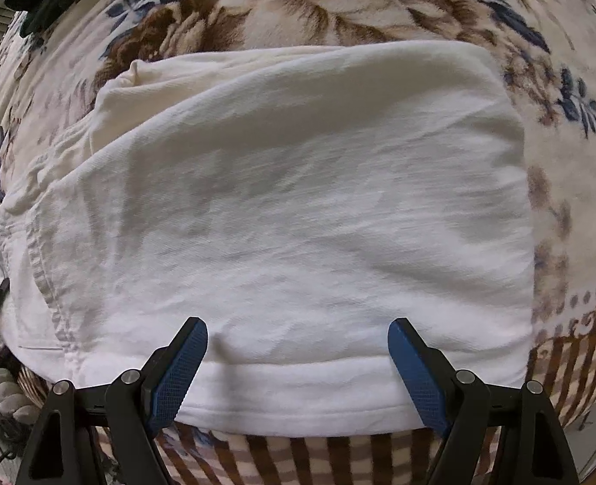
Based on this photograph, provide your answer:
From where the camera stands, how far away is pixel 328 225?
128 mm

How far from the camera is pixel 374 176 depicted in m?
0.128

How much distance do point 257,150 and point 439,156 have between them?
98mm

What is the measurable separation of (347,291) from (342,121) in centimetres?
8.9

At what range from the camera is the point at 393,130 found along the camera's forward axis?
5.00 inches

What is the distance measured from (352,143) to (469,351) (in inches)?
5.13

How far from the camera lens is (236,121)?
13.2cm

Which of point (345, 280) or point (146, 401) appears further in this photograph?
point (345, 280)

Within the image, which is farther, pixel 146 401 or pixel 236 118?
pixel 236 118

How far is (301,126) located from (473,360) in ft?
0.525

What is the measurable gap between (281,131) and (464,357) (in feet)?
0.523

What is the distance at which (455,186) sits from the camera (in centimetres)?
11.7

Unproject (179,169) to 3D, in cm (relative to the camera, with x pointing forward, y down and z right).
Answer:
(14.6, -4.5, -7.2)

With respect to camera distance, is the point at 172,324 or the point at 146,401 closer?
the point at 146,401

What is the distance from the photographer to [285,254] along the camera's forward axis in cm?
13.5

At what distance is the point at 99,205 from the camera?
0.519 ft

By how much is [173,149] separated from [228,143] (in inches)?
1.46

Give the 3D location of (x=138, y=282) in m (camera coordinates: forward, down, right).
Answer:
(0.155, 0.026, -0.108)

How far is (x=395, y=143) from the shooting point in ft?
0.415

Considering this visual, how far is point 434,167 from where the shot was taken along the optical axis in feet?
0.398

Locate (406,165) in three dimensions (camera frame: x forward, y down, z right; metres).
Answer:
(0.125, -0.040, 0.056)
